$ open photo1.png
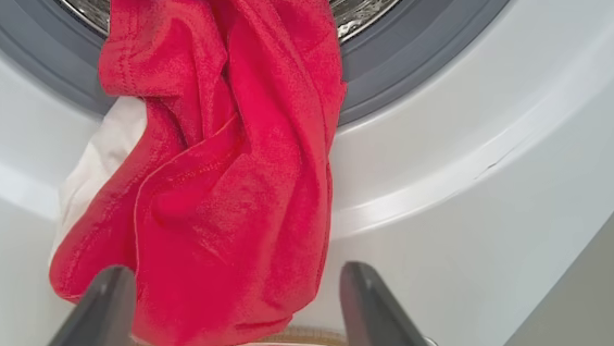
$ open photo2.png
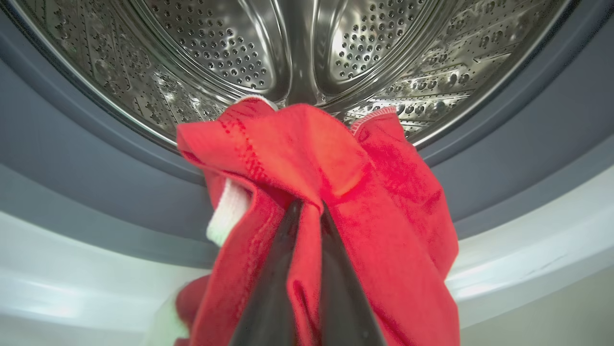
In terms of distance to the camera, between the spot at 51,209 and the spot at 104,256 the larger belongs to the spot at 104,256.
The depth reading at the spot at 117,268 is 150 mm.
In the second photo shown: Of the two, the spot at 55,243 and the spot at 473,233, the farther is the spot at 473,233.
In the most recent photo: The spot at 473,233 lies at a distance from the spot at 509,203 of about 31 mm.
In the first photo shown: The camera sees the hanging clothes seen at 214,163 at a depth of 281 mm.
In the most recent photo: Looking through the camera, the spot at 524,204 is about 152 mm away.
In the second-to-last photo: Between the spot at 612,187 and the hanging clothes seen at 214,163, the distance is 253 mm.
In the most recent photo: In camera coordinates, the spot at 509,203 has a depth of 160 mm.
